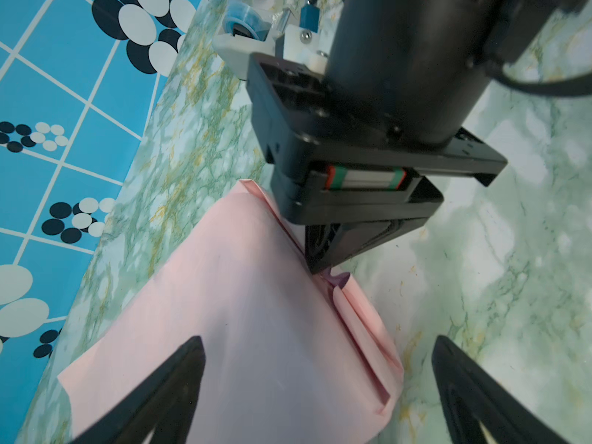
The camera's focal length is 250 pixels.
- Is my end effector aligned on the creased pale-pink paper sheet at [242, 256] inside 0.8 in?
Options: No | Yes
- No
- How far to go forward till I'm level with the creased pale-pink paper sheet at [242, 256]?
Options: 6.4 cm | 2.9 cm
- 6.4 cm
